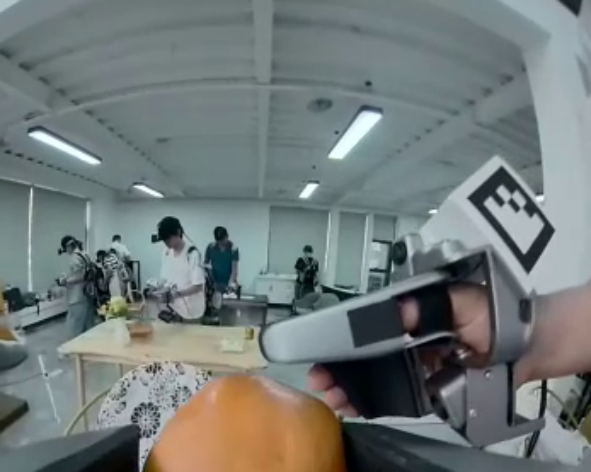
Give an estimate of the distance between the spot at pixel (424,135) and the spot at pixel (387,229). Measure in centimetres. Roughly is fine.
356 centimetres
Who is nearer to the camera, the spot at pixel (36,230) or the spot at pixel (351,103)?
the spot at pixel (351,103)
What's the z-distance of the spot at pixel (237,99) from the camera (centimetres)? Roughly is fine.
252 centimetres
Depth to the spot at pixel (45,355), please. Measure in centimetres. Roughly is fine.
208 centimetres
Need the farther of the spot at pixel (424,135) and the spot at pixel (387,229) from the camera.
the spot at pixel (387,229)
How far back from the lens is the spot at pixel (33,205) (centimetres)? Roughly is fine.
320 centimetres
